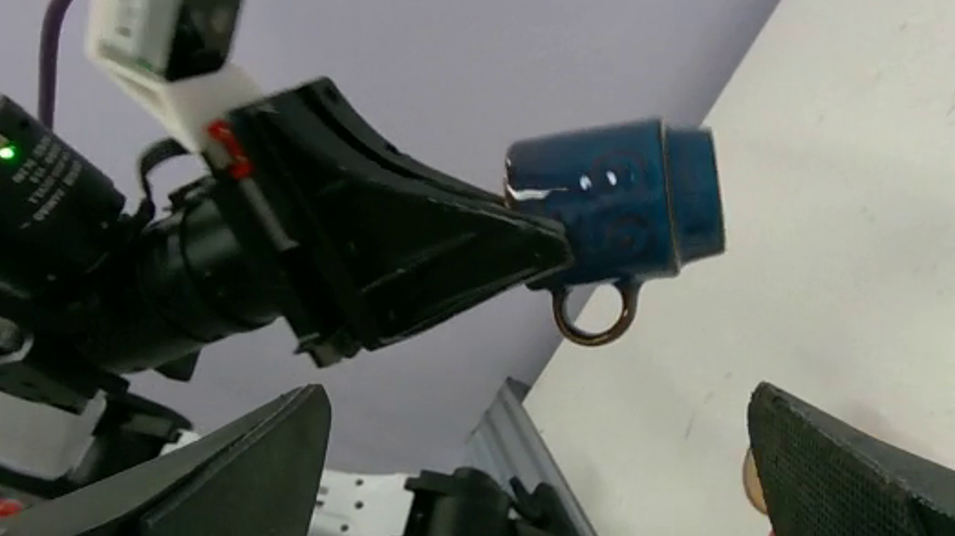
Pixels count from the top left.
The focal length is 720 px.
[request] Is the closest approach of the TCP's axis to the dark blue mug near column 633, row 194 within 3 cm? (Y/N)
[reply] N
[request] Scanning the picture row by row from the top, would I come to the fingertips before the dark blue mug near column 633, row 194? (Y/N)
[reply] N
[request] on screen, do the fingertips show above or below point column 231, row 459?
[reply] above
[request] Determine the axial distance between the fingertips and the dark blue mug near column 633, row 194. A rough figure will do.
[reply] around 11 cm
